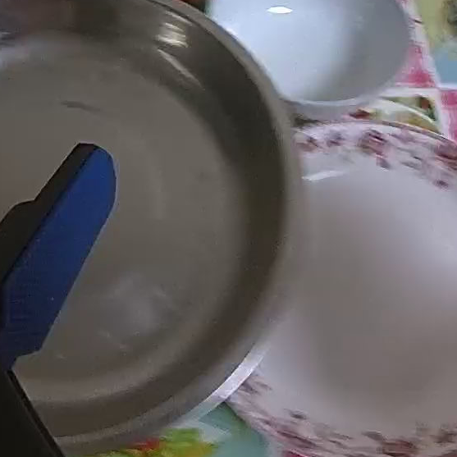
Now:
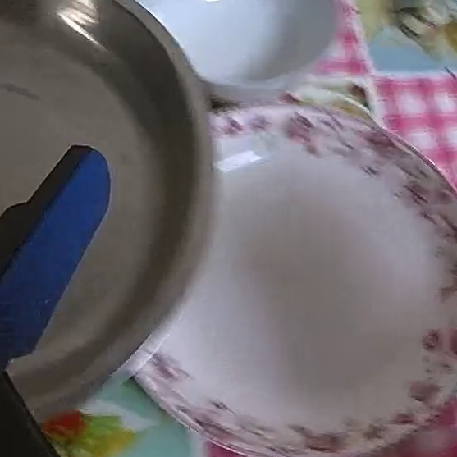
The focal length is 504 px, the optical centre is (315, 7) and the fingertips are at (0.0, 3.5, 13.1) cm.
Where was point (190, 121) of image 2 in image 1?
[276, 140]
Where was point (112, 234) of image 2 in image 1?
[195, 252]
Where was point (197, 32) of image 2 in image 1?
[269, 47]
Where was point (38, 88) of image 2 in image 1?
[106, 104]
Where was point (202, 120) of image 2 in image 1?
[288, 139]
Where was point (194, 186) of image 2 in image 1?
[283, 206]
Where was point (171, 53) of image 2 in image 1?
[251, 71]
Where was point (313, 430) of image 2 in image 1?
[387, 436]
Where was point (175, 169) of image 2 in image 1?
[260, 187]
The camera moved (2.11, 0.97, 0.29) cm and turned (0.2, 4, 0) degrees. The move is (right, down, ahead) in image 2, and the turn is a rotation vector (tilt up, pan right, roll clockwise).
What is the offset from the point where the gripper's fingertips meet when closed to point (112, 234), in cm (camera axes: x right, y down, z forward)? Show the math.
Match in image 1: (195, 252)
Lens distortion: too large to triangulate
Depth by eye ≈ 18.6 cm
Right of the camera ≈ -8.6 cm
Down from the camera ≈ 9.6 cm
Offset = (right, down, depth) - fingertips = (-8.6, 9.6, 18.6) - (0.0, 3.5, 13.1) = (-8.6, 6.1, 5.5) cm
Would the fingertips close on that exact spot? no
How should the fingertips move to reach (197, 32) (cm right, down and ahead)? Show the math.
Match in image 1: (269, 47)
Lens distortion: small
Without the rotation = (269, 47) rotated by (-0.2, -4, 0) degrees = (233, 49)
Parallax in x = 233 - 197 = 36 px
Pixels from centre = 233 - 315 = -82 px
Depth = (focal length × move right - pixels from centre × move ahead) / parallax = (504 × 2.11 - (-82) × 0.29) / 36 = (1063.44 - (-23.78)) / 36 = 1087.22 / 36 = 30.2 cm
Right of the camera ≈ -7.2 cm
Down from the camera ≈ 1.5 cm
Offset = (right, down, depth) - fingertips = (-7.2, 1.5, 30.2) - (0.0, 3.5, 13.1) = (-7.2, -2.0, 17.1) cm
Would the fingertips close on that exact spot? no
